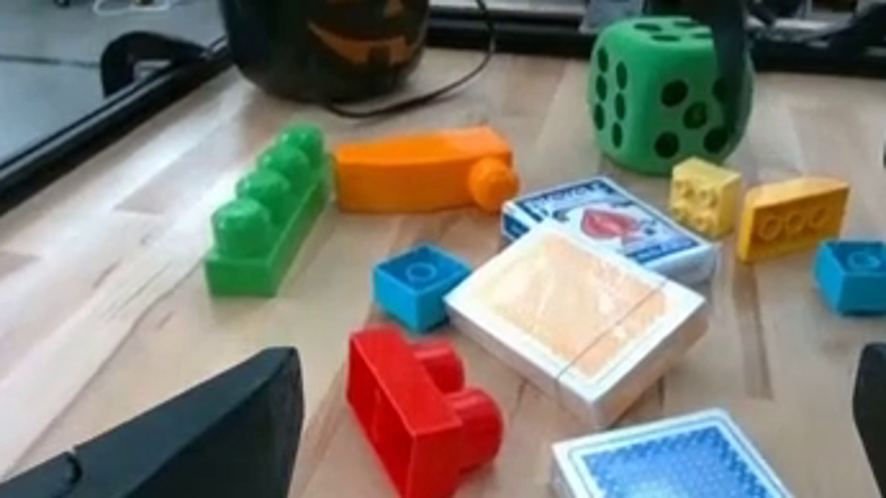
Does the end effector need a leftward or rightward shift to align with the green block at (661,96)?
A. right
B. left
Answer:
A
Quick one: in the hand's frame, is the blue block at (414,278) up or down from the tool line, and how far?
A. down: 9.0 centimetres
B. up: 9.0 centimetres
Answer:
A
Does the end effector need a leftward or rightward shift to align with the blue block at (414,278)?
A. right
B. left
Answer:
B
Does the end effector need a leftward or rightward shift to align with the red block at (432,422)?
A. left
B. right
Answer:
A
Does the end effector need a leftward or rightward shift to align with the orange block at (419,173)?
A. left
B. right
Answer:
A
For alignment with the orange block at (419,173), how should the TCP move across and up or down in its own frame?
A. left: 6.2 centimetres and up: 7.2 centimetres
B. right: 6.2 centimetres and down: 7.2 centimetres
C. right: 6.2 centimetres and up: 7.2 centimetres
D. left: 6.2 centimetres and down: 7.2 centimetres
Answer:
D
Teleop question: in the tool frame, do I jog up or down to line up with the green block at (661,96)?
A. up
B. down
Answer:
B
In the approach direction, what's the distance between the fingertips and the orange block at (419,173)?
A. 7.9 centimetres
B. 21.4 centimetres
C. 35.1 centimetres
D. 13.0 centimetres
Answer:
C
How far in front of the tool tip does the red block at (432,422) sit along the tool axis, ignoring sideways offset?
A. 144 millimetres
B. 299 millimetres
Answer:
A
